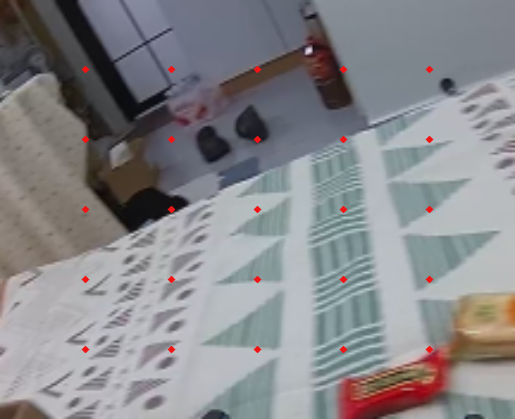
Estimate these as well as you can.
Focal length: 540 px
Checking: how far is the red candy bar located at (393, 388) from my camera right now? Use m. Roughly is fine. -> 0.3
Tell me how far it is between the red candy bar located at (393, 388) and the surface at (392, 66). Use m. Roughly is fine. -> 1.4
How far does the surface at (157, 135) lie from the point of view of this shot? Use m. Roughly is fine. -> 2.9
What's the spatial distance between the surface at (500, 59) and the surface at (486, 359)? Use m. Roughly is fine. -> 1.4
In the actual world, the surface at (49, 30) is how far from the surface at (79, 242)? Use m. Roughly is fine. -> 2.7
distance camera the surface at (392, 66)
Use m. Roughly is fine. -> 1.5
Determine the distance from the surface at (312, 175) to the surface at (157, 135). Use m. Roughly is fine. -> 2.4
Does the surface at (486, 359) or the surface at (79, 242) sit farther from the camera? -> surface at (79, 242)
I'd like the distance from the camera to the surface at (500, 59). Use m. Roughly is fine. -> 1.5
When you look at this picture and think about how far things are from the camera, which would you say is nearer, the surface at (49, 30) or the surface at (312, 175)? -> surface at (312, 175)
